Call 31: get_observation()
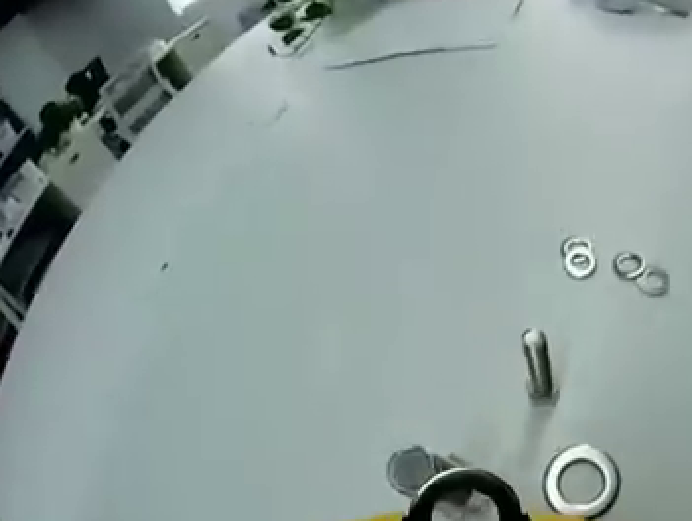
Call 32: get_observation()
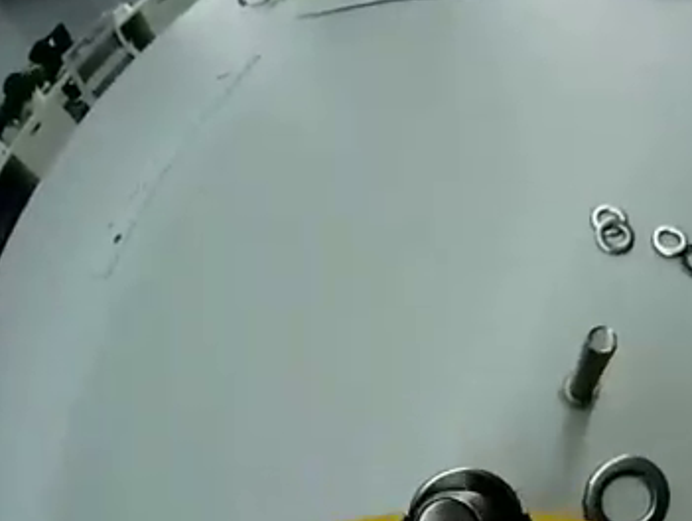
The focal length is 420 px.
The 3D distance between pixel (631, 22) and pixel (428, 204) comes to 26.5 cm.
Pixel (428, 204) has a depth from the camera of 22.2 cm.
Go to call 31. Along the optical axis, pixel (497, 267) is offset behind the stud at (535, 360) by 9.1 cm.
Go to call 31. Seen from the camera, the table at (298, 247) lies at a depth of 33.0 cm.
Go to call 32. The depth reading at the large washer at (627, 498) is 11.1 cm.
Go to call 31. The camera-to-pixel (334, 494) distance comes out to 20.0 cm.
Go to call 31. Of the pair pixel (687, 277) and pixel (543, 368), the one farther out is pixel (687, 277).
